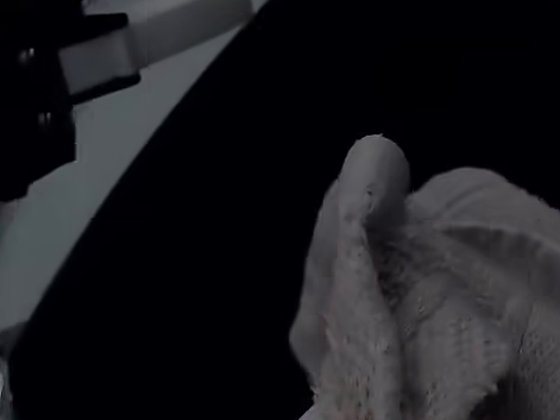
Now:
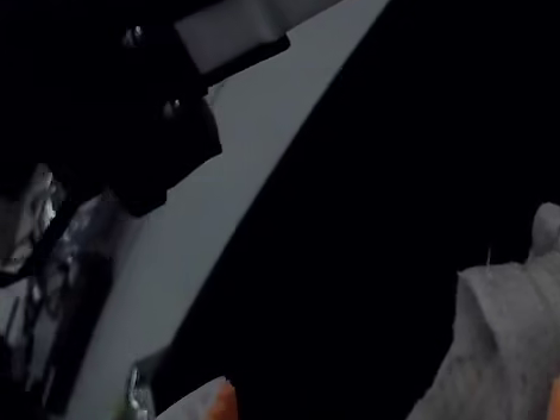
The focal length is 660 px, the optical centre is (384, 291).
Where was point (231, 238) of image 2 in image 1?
[84, 230]
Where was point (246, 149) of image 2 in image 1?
[106, 150]
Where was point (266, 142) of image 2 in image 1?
[124, 144]
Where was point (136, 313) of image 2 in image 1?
out of view
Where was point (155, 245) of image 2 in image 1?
[18, 238]
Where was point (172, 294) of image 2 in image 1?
[30, 282]
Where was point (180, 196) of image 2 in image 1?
[44, 193]
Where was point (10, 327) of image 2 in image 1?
out of view
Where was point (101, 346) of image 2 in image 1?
out of view
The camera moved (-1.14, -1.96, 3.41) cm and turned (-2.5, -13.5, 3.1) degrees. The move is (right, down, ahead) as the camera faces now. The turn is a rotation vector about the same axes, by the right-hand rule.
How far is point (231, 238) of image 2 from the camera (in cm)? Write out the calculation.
Same point in image 1: (84, 230)
Lens distortion: too large to triangulate
Depth by eye ≈ 43.6 cm
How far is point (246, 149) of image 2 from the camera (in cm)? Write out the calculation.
Same point in image 1: (106, 150)
Lens distortion: too large to triangulate
Depth by eye ≈ 47.8 cm
